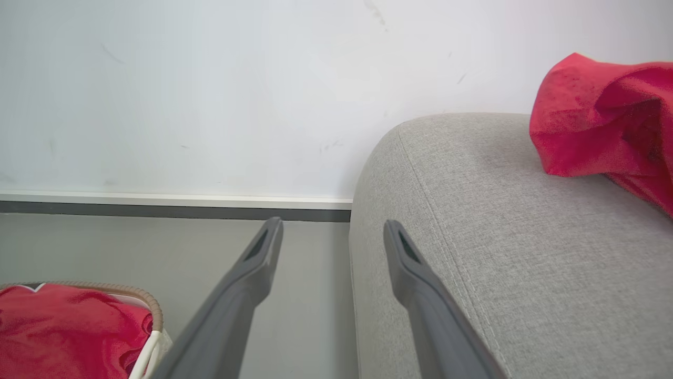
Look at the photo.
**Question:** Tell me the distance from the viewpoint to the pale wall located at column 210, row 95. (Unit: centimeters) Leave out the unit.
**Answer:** 43.5

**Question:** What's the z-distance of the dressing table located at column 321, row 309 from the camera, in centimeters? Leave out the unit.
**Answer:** Not in this picture.

